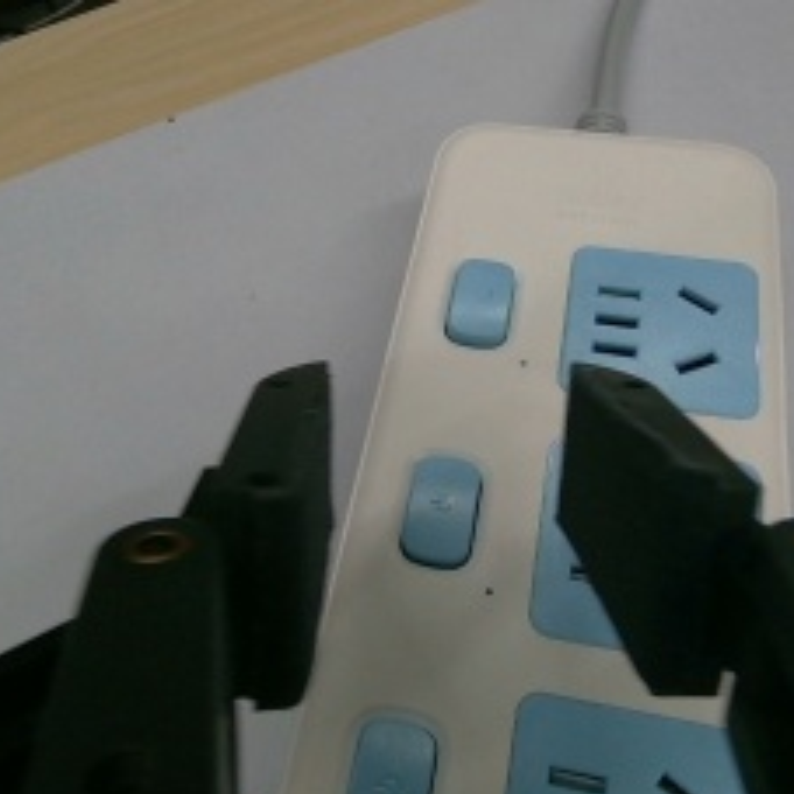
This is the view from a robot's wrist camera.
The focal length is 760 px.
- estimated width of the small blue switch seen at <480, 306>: 1.0 centimetres
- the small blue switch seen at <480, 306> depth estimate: 14.2 centimetres
